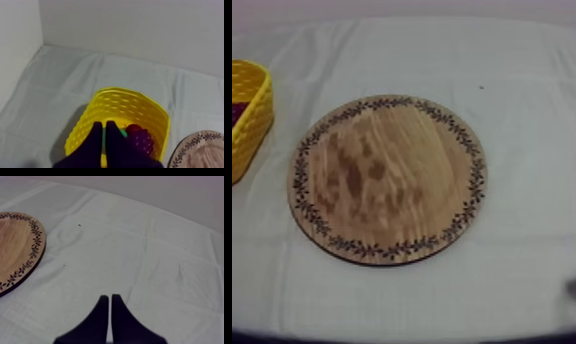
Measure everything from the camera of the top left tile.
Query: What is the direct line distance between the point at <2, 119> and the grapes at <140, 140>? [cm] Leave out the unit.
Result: 39.5
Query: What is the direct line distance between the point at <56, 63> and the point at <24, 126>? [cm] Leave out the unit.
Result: 27.2
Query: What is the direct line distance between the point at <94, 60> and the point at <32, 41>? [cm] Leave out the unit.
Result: 24.5
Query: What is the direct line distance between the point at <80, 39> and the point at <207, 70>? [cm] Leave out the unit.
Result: 52.7
